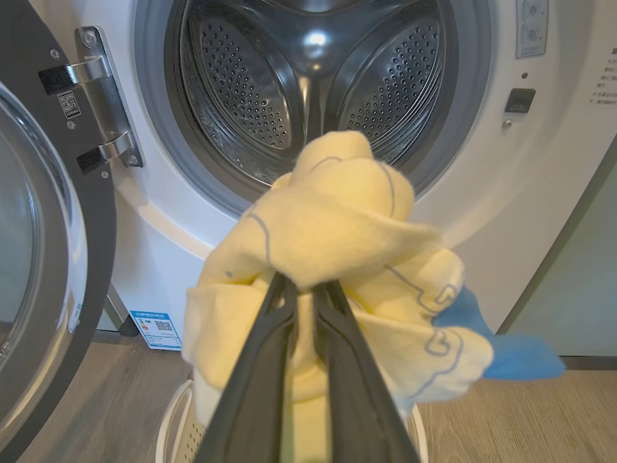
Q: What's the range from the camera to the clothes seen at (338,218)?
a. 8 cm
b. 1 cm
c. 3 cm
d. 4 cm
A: a. 8 cm
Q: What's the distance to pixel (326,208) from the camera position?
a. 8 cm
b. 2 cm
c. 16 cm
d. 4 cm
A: a. 8 cm
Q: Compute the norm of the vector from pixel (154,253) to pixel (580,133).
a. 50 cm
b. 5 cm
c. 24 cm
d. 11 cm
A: a. 50 cm
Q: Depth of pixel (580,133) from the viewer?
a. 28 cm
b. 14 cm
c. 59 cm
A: a. 28 cm
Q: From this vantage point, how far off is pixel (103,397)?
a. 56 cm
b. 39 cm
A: a. 56 cm
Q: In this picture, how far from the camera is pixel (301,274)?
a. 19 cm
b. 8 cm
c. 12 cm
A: b. 8 cm
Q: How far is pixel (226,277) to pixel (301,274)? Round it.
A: 3 cm
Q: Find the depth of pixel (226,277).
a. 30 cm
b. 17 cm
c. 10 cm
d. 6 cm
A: c. 10 cm
